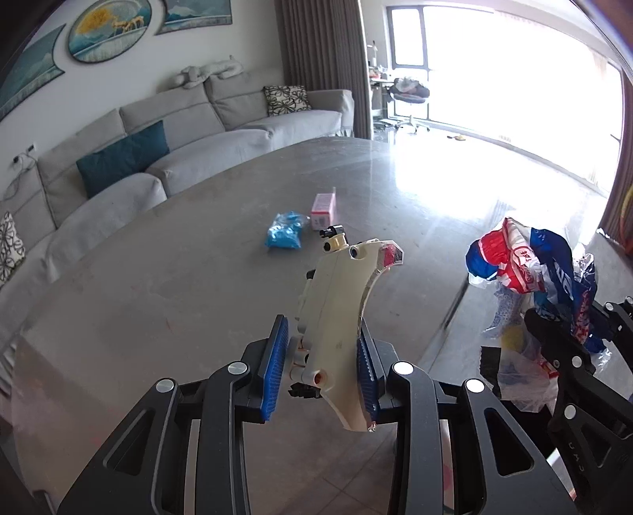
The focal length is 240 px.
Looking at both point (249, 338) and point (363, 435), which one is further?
point (249, 338)

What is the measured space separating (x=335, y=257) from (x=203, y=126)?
1982 millimetres

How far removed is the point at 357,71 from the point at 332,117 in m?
0.644

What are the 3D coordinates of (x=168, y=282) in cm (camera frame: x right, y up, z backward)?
(-21.9, -2.5, -30.8)

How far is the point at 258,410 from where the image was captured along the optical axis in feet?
0.204

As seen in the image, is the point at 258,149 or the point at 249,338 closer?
the point at 249,338

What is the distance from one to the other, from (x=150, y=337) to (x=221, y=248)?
0.568 ft

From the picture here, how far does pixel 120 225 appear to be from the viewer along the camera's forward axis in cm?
87.3

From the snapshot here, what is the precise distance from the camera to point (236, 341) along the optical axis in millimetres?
231

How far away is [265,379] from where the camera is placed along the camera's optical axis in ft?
0.237

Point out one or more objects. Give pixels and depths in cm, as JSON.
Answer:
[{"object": "bench", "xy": [158, 285], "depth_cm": 30.5}]

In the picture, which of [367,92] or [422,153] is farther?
[367,92]

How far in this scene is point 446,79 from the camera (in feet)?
8.360

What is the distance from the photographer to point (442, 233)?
333mm

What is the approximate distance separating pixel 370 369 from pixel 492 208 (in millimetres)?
477

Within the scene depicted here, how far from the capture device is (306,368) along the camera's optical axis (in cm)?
8.8

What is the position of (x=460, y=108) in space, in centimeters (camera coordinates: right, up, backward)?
(220.2, 242.6, -272.7)

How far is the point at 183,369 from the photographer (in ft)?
0.676
